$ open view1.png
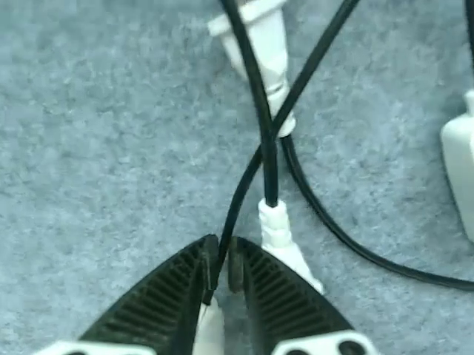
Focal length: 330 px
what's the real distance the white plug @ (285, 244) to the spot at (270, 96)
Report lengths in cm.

5.0 centimeters

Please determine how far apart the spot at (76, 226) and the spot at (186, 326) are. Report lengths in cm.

6.3 centimeters

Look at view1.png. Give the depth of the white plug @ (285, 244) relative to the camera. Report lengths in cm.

11.4 centimeters

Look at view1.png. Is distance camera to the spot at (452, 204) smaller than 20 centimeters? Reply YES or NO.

YES

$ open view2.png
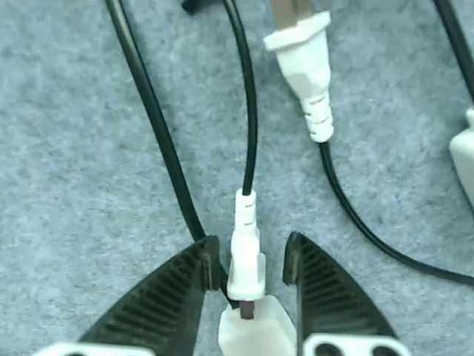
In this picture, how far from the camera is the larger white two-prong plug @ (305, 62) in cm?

10.3 centimeters

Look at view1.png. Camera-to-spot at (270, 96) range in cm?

9.9 centimeters

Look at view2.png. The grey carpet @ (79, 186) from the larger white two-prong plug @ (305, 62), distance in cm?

9.8 centimeters

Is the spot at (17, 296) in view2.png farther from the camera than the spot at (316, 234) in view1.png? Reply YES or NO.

YES

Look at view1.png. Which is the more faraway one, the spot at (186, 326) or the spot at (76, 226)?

the spot at (76, 226)

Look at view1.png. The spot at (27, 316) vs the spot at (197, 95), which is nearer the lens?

the spot at (197, 95)

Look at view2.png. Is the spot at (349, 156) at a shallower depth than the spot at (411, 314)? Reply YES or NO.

YES

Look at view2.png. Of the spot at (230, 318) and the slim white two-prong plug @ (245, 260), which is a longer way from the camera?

the spot at (230, 318)

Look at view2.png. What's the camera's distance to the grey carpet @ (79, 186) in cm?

13.6 centimeters

